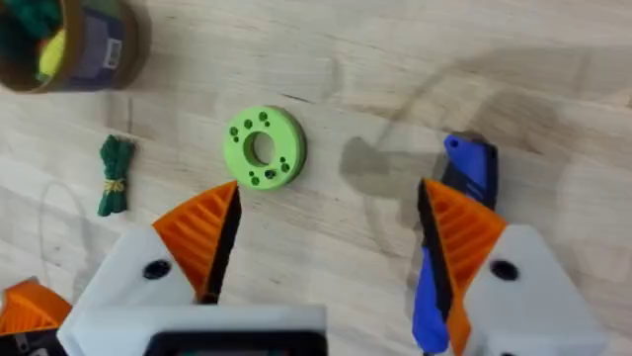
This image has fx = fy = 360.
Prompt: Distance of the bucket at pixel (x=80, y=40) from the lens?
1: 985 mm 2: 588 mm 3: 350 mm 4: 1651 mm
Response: 3

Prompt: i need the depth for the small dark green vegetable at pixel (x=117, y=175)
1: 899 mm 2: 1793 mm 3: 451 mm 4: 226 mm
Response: 3

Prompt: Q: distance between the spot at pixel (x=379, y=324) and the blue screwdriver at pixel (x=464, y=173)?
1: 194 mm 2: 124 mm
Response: 1

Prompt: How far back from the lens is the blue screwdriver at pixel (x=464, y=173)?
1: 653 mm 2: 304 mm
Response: 2

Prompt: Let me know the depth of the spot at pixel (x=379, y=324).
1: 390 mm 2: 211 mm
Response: 1

